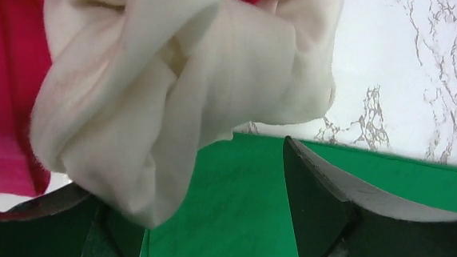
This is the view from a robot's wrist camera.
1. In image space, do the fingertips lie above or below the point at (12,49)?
below
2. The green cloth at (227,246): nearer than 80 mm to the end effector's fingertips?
no
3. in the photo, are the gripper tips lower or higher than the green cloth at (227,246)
higher
